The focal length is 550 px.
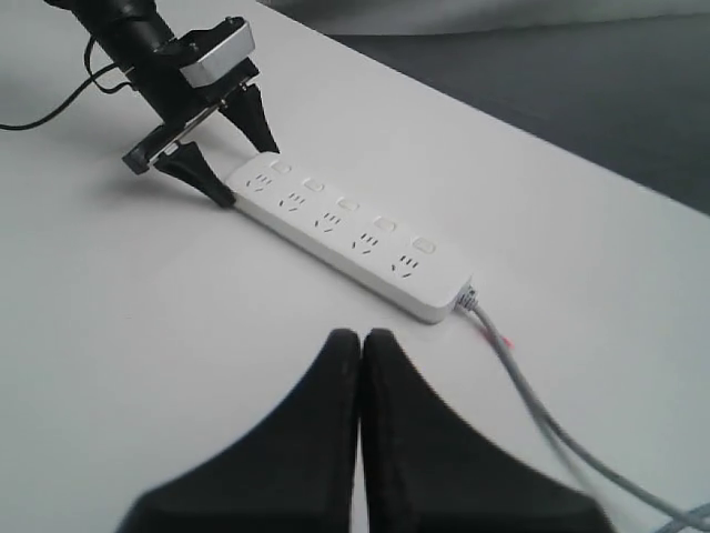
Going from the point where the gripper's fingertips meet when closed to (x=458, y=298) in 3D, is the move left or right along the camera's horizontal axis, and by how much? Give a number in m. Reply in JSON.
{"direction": "right", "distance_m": 0.085}

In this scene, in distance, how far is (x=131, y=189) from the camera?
54.6 centimetres

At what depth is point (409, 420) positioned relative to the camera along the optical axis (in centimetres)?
7.9

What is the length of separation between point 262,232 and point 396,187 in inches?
5.96

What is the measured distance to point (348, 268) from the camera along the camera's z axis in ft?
1.557

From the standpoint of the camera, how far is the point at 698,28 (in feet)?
2.258

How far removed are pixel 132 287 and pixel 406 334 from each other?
23.4 cm

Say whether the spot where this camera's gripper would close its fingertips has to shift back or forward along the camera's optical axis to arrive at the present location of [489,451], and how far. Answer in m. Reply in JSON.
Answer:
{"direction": "back", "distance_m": 0.049}

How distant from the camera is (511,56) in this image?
863 millimetres

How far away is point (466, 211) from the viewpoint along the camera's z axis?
0.553m

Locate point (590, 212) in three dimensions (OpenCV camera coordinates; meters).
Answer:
(0.241, -0.032, 0.561)

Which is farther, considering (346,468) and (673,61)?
(673,61)

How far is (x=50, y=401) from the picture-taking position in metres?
0.393

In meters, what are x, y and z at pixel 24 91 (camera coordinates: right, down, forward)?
(-0.384, -0.178, 0.645)

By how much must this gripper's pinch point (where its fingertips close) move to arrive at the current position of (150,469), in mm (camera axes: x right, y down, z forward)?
(-136, 115, 245)

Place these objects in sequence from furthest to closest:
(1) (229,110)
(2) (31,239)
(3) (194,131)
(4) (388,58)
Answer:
(4) (388,58)
(3) (194,131)
(1) (229,110)
(2) (31,239)

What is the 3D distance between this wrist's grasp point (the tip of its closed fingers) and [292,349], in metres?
0.320

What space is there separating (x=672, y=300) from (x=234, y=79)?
0.445 m

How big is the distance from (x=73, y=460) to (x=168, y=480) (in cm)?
6.5

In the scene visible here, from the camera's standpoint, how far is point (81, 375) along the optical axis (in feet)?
1.338

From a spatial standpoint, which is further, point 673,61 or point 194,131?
point 673,61

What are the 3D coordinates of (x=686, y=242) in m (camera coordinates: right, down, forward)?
(0.325, -0.001, 0.540)

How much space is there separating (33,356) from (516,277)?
1.315ft

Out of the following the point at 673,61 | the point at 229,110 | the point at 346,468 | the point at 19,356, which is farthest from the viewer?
the point at 673,61

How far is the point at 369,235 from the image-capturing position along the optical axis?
0.486 m

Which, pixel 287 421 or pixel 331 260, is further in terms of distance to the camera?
pixel 331 260

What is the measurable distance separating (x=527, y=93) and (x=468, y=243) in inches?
18.31
